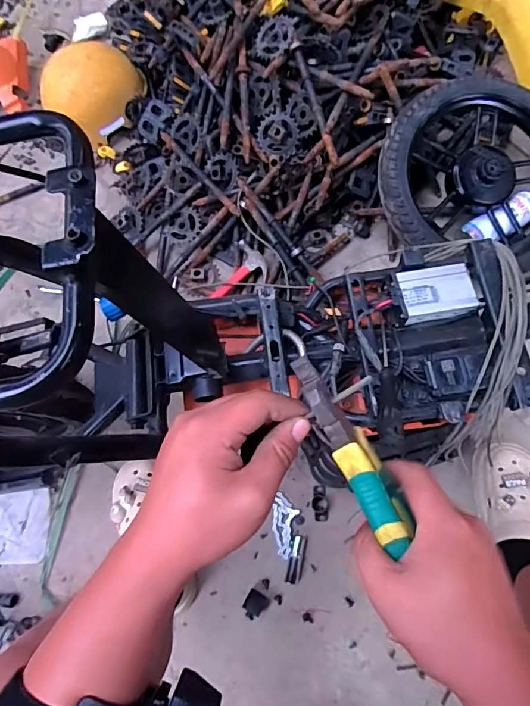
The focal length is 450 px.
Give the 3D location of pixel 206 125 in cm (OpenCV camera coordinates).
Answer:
(-13.0, -50.6, 100.0)

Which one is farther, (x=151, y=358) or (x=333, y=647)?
(x=333, y=647)

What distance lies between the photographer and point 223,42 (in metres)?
0.964

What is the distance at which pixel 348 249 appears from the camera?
0.974 metres

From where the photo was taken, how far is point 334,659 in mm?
750

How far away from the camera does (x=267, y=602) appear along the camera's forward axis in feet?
2.533

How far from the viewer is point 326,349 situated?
615 mm

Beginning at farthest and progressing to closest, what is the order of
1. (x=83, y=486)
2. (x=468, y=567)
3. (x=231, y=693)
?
(x=83, y=486) > (x=231, y=693) > (x=468, y=567)

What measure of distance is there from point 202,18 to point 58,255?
1052mm

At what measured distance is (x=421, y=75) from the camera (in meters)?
0.965

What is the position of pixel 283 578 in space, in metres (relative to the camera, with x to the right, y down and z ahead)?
(0.032, 0.393, 0.784)

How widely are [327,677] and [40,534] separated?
0.569 meters

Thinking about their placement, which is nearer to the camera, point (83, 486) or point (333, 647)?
point (333, 647)

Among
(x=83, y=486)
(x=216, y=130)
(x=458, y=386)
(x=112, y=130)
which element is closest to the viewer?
(x=458, y=386)

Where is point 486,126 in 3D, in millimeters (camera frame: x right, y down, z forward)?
(474, -486, 965)

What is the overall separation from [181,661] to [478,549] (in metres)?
0.672

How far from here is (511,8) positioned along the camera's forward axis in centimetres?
92.0

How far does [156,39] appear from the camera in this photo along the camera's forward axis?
3.520ft

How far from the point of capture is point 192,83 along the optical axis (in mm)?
1005

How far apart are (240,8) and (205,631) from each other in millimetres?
1227

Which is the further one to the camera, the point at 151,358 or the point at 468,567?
the point at 151,358

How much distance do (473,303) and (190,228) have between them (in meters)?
0.614

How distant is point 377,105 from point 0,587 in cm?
117.6
